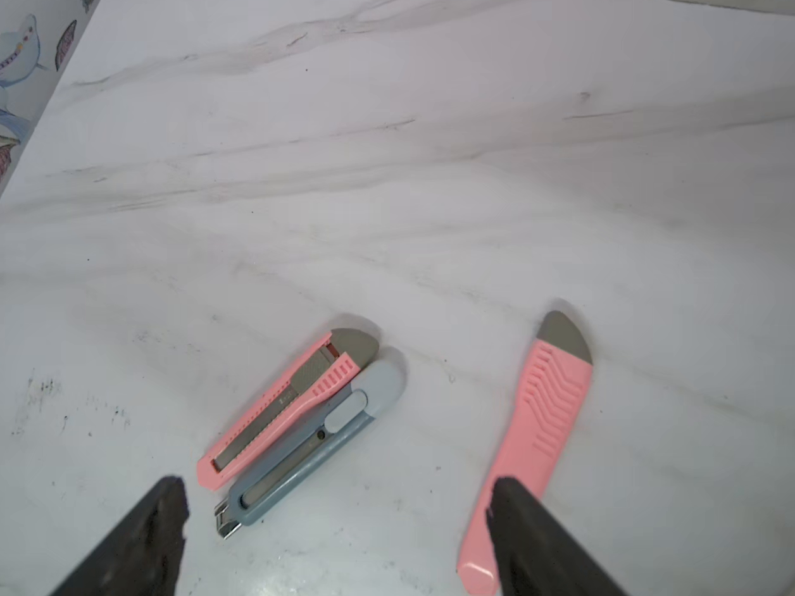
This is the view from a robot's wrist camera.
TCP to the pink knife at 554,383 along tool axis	13.3 cm.
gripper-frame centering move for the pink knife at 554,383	Right 12.7 cm / down 8.2 cm.
